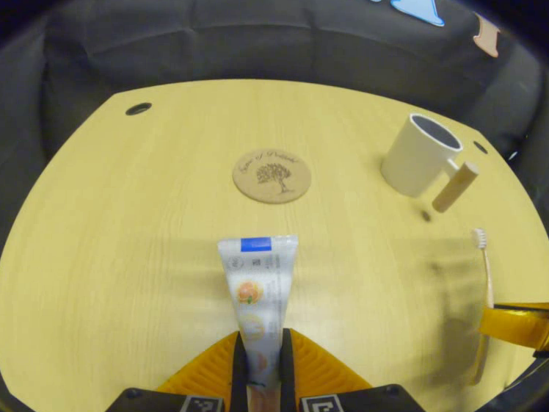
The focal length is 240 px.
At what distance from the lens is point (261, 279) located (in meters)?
0.105

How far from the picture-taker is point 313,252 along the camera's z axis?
0.729 ft

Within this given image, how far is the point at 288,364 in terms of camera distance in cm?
8.9

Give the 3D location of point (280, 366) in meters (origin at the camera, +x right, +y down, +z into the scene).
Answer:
(0.004, 0.094, 0.096)

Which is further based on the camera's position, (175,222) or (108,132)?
(108,132)

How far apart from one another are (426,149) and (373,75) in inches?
21.26

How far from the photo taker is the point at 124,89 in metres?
0.576

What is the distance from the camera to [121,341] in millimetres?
140

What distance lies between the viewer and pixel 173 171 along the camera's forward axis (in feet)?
0.920

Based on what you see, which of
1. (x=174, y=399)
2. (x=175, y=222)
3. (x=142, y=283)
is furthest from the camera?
(x=175, y=222)

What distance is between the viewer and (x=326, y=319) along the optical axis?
0.179 metres

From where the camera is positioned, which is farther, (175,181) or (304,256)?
(175,181)

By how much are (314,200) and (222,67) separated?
1.935ft

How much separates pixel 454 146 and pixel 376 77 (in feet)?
1.673

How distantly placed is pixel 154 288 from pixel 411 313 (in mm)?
254

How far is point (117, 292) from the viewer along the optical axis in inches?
6.68

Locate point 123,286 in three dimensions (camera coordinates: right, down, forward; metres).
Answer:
(-0.142, 0.082, 0.175)

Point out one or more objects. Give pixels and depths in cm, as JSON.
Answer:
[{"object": "white cup", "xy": [420, 156], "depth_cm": 24.1}, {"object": "worktop", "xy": [110, 258], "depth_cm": 19.2}, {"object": "toothpaste tube", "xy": [257, 287], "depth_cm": 10.4}, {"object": "cork coaster", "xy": [271, 176], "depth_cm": 28.4}]
